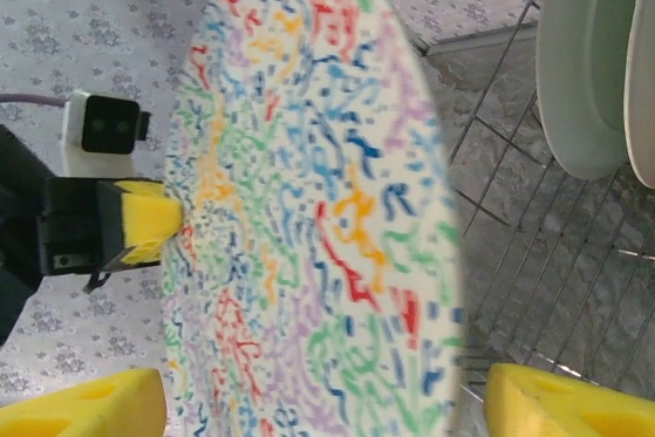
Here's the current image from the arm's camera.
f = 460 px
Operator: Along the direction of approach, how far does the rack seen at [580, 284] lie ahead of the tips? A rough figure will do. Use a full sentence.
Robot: The axial distance from the jaws to the rack is 29 centimetres.
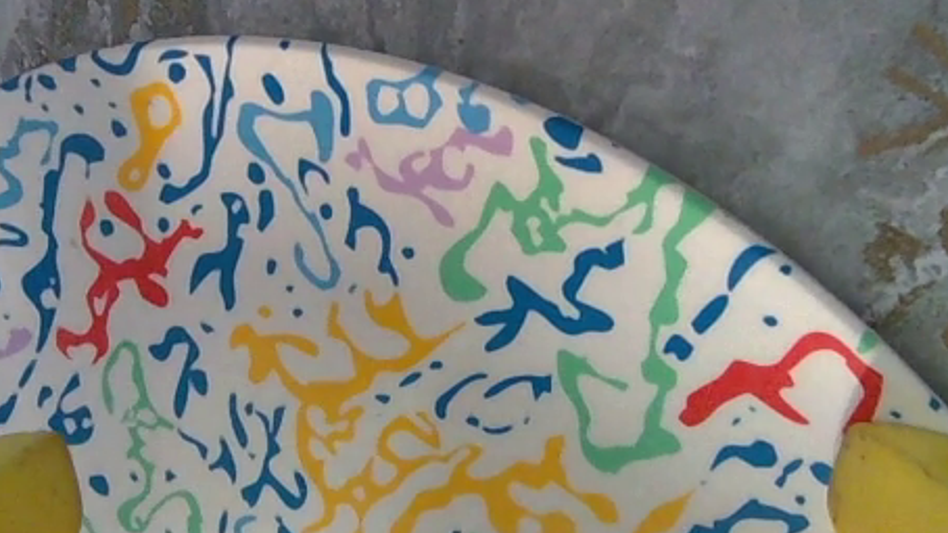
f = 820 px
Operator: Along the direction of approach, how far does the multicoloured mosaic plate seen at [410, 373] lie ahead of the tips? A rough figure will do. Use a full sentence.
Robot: The axial distance from the jaws to the multicoloured mosaic plate seen at [410, 373] is 2 centimetres.
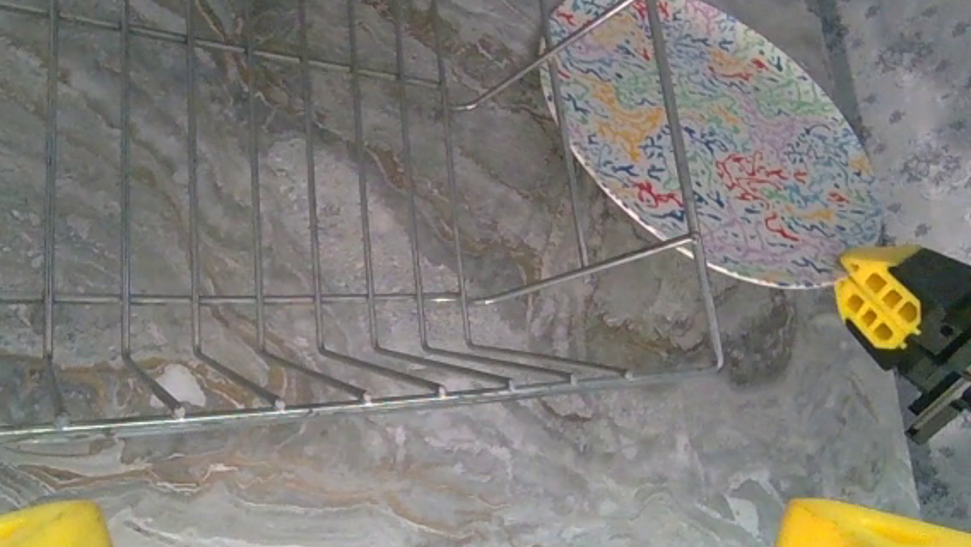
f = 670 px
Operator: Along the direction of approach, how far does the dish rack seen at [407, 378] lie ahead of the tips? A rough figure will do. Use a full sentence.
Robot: The axial distance from the jaws to the dish rack is 19 centimetres.
